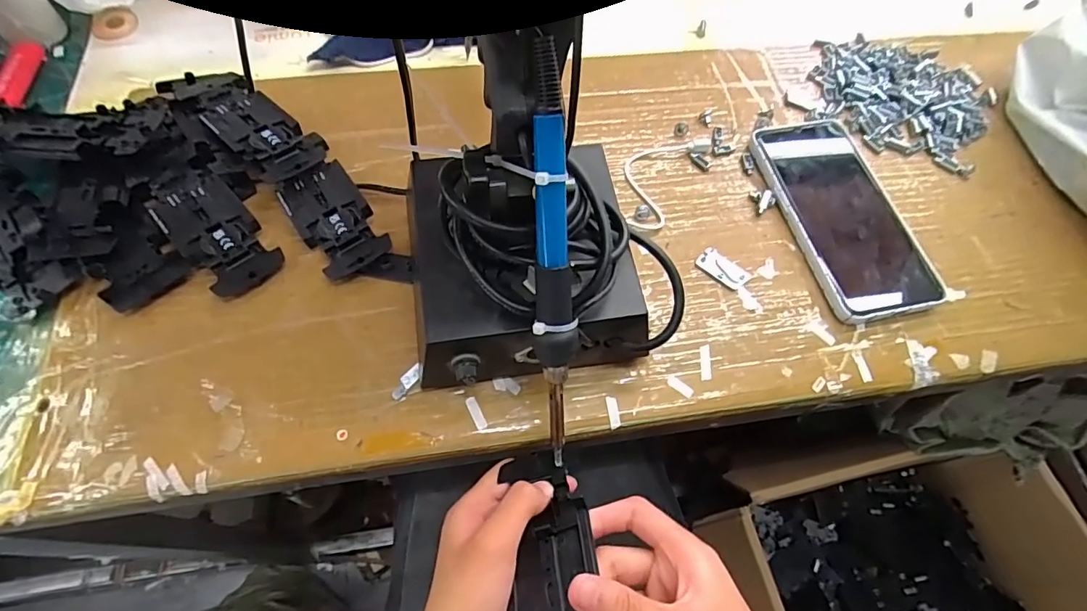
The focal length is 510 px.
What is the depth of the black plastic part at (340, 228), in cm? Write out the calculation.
Edge pixels: (304, 171), (364, 268)
Real size parallel to the image plane ≈ 7.7 cm
Apparent size = sqrt((364 - 304)^2 + (268 - 171)^2) = 114 px
Depth = focal length * real size / apparent size = 510 * 7.7 / 114 = 34.4 cm
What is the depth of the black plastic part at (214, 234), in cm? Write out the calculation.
Edge pixels: (163, 173), (259, 285)
Real size parallel to the image plane ≈ 9.8 cm
Apparent size = sqrt((259 - 163)^2 + (285 - 173)^2) = 148 px
Depth = focal length * real size / apparent size = 510 * 9.8 / 148 = 33.8 cm
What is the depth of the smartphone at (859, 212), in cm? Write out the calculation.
Edge pixels: (795, 124), (899, 314)
Real size parallel to the image plane ≈ 15.7 cm
Apparent size = sqrt((899 - 795)^2 + (314 - 124)^2) = 217 px
Depth = focal length * real size / apparent size = 510 * 15.7 / 217 = 36.9 cm
